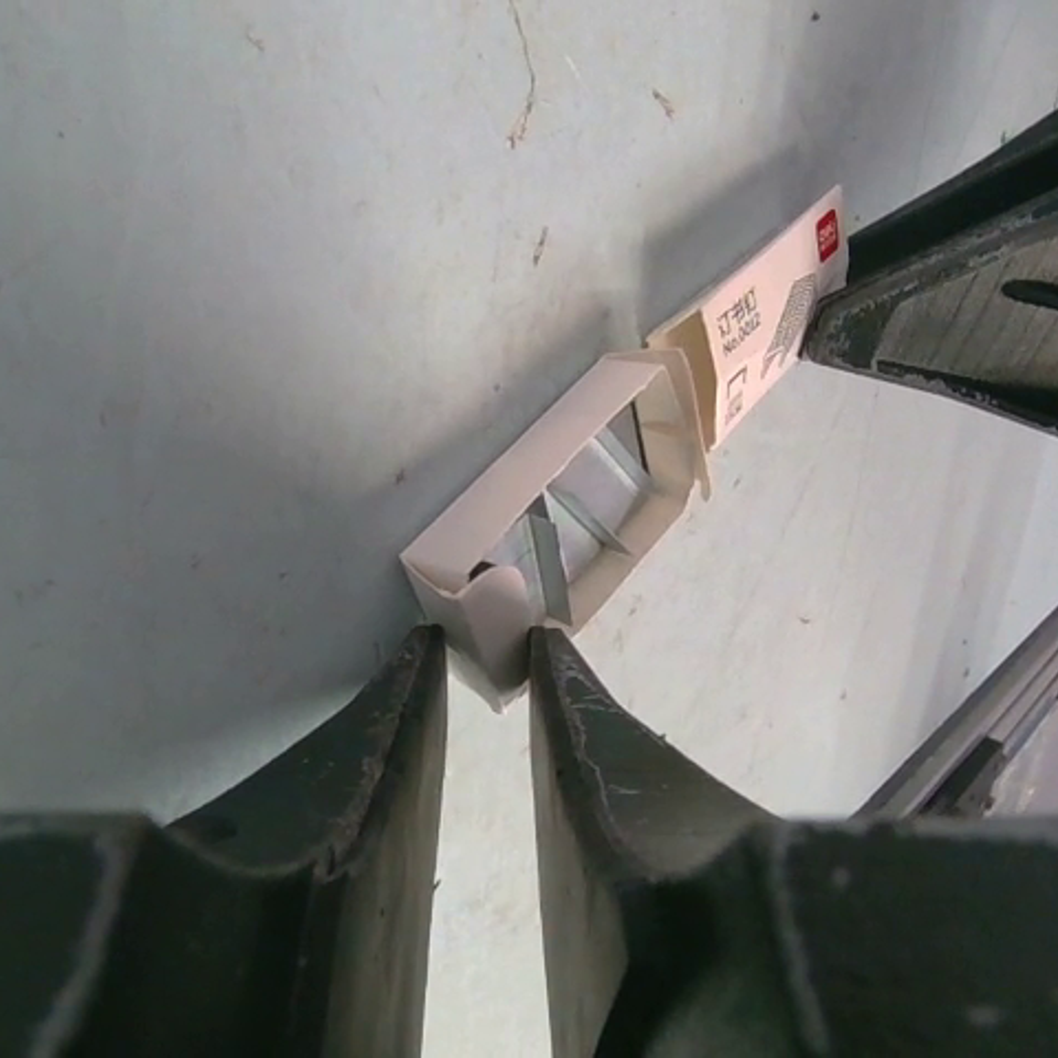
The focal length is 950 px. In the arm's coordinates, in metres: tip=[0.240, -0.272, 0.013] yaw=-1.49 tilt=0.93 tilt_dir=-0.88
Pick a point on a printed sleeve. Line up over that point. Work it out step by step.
Printed sleeve: pixel (761, 331)
Spot straight below the gripper: (482, 644)
Error right in the image ~ 0.070 m
Error up in the image ~ 0.039 m
Image right, in the arm's axes = (cos(yaw), sin(yaw)) = (cos(-1.49), sin(-1.49)) = (0.081, -0.997)
Image up, in the arm's axes = (-sin(yaw), cos(yaw)) = (0.997, 0.081)
Move = error right * image right + error up * image up = 0.070 * (0.081, -0.997) + 0.039 * (0.997, 0.081) = (0.045, -0.067) m
New position = tip + move = (0.240, -0.272) + (0.045, -0.067) = (0.285, -0.339) m
Distance to move = sqrt(0.045**2 + (-0.067)**2) = 0.081 m
Lined up to begin with (within 0.02 m)? 0.081 >= 0.02, so no
